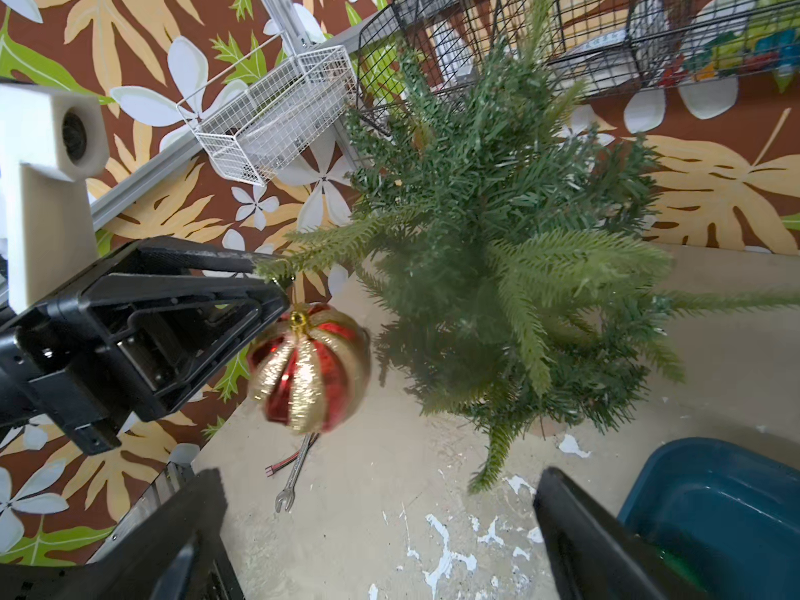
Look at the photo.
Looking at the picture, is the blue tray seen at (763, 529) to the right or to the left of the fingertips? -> right
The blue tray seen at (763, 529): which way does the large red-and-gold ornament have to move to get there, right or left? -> right
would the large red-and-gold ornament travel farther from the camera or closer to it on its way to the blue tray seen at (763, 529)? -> farther
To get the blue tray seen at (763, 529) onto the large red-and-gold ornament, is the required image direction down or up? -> up
